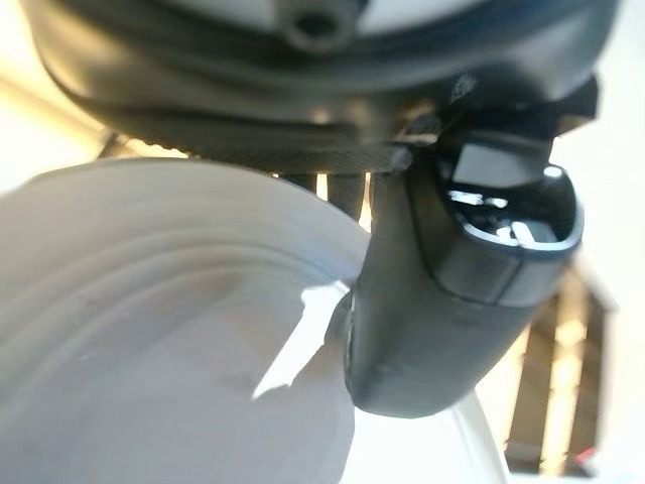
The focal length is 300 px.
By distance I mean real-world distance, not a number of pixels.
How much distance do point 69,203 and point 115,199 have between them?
11 millimetres

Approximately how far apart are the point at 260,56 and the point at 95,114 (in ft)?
0.139

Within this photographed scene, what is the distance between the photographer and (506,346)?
6.8 centimetres

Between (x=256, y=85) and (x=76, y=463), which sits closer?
(x=256, y=85)

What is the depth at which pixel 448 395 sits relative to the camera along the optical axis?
0.079 metres

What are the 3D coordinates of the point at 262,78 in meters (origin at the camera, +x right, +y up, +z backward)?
(-0.015, 0.035, -0.060)

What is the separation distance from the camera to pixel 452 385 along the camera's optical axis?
7.7 centimetres

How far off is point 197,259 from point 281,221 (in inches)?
1.46

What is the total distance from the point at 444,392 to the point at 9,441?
0.119 metres

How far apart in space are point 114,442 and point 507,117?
5.52 inches

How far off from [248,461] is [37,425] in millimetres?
63

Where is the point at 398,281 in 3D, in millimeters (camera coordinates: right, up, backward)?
(14, -6, -68)

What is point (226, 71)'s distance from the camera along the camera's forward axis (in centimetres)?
6.0

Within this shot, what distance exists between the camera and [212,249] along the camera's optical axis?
0.116 meters

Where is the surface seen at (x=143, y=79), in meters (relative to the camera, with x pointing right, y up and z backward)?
(-0.039, 0.036, -0.062)

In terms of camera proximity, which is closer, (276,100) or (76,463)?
(276,100)

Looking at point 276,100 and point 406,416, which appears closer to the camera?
point 276,100

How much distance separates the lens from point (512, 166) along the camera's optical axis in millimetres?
60

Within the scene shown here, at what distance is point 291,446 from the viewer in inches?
4.25

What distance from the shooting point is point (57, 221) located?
0.281 ft

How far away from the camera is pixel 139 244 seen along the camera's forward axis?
10.4 cm
